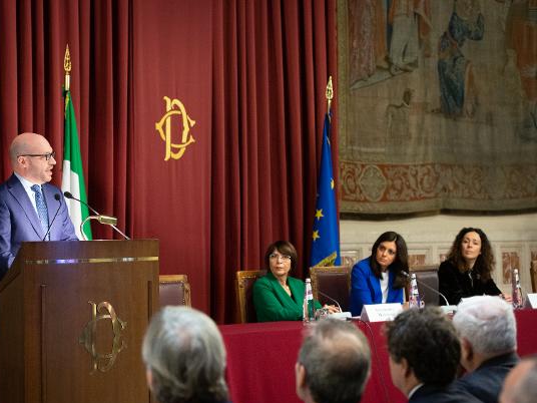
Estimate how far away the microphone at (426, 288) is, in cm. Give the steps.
Edge pixels: (402, 269), (445, 304)
Physical size across the view ≈ 39.1 cm
Size in pixels = √((445 − 402)² + (304 − 269)²) = 55 px
Focal length ≈ 820 px
Depth = focal length × physical size / size in pixels = 820 × 39.1 / 55 = 582.9 cm
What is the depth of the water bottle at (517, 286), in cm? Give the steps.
Edge pixels: (515, 268), (519, 307)
Physical size across the view ≈ 26.4 cm
Size in pixels = √((519 − 515)² + (307 − 268)²) = 39 px
Depth = focal length × physical size / size in pixels = 820 × 26.4 / 39 = 555.1 cm
